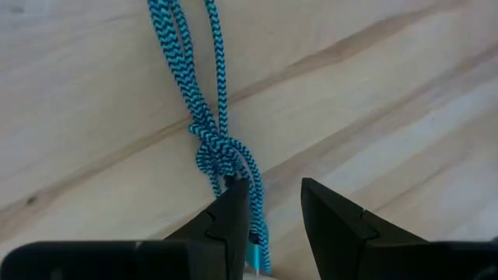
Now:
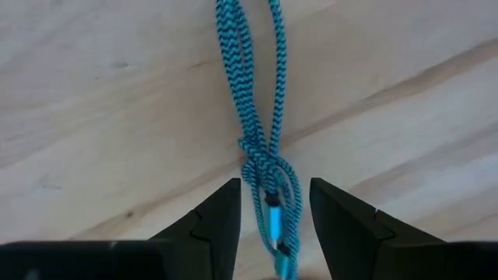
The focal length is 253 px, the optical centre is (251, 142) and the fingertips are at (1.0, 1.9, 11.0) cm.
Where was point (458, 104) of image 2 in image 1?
[374, 74]
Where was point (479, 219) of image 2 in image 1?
[406, 190]
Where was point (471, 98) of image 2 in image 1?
[384, 69]
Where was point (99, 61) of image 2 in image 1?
out of view
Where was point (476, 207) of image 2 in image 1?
[403, 178]
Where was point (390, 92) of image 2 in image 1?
[313, 60]
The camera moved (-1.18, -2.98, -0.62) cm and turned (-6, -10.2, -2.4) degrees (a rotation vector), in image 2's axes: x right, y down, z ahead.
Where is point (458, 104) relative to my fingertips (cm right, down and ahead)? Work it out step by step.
In image 1: (374, 74)
Lens distortion: small
Without the rotation = (374, 74) rotated by (6, 10.2, 2.4) degrees = (446, 42)
Disparity in y = 42 - 104 = -62 px
Pixels from centre = 42 - 142 = -100 px
Depth = (focal length * move down - pixels from centre * move ahead) / disparity = (253 * (-2.98) - (-100) * (-0.62)) / (-62) = (-753.94 - 62) / (-62) = -815.94 / (-62) = 13.2 cm
Right of the camera ≈ 11.0 cm
Down from the camera ≈ -2.0 cm
Offset = (right, down, depth) - fingertips = (11.0, -2.0, 13.2) - (1.0, 1.9, 11.0) = (10.0, -3.9, 2.2) cm
Between the fingers? no
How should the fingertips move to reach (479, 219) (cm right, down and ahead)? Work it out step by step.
In image 1: (406, 190)
Lens distortion: small
Without the rotation = (406, 190) rotated by (6, 10.2, 2.4) degrees = (471, 176)
Disparity in y = 176 - 219 = -43 px
Pixels from centre = 176 - 142 = 34 px
Depth = (focal length * move down - pixels from centre * move ahead) / disparity = (253 * (-2.98) - 34 * (-0.62)) / (-43) = (-753.94 - (-21.08)) / (-43) = -732.86 / (-43) = 17.0 cm
Right of the camera ≈ 15.6 cm
Down from the camera ≈ 5.3 cm
Offset = (right, down, depth) - fingertips = (15.6, 5.3, 17.0) - (1.0, 1.9, 11.0) = (14.6, 3.4, 6.0) cm
Between the fingers? no
